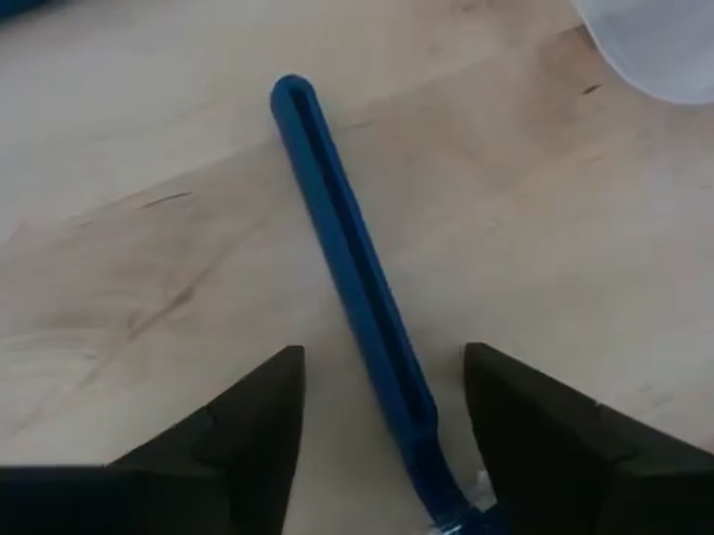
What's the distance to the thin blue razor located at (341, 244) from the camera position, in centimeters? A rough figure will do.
11cm
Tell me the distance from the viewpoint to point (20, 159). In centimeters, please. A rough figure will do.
11cm
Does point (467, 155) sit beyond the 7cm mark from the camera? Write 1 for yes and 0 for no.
1
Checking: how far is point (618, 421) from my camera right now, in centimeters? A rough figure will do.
7cm
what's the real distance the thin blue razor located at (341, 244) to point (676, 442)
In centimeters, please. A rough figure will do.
7cm
